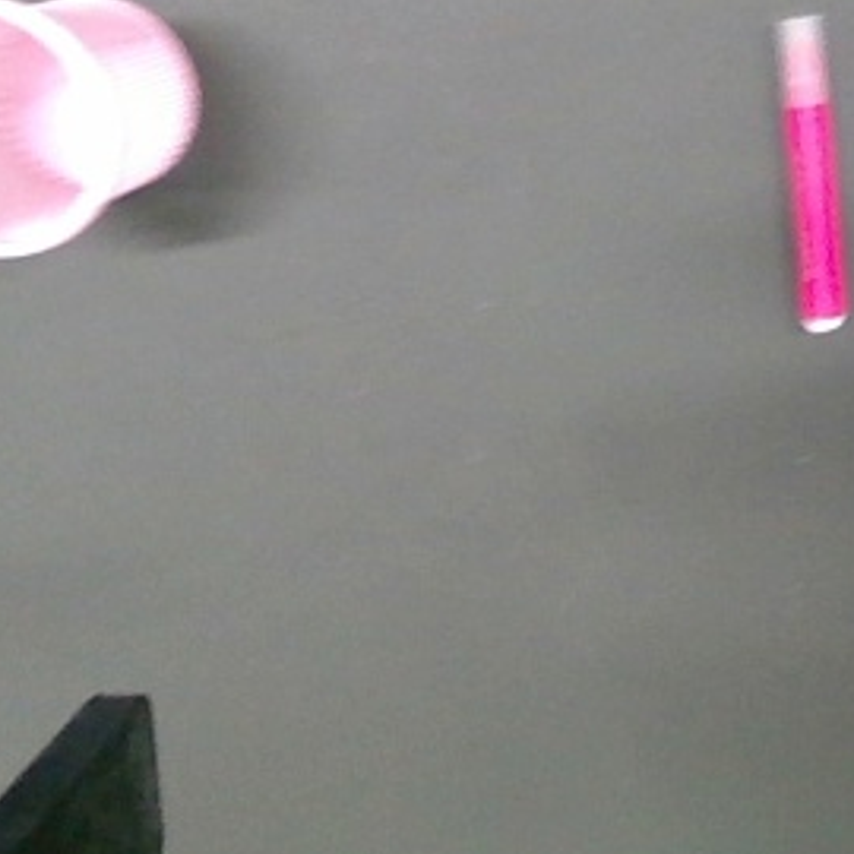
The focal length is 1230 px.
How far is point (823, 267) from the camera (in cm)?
51.9
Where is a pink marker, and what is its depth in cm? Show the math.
Position in the image: (801, 42)
Endpoints: (800, 17), (826, 329)
Size in pixels = √((826 − 800)² + (329 − 17)²) = 313 px
Real size ≈ 13.2 cm
Distance from the camera = focal length × real size ÷ size in pixels = 1230 × 13.2 ÷ 313 = 51.9 cm
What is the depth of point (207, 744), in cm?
59.9
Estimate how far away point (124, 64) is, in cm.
45.4
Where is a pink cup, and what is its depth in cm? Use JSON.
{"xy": [1, 118], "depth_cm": 50.0}
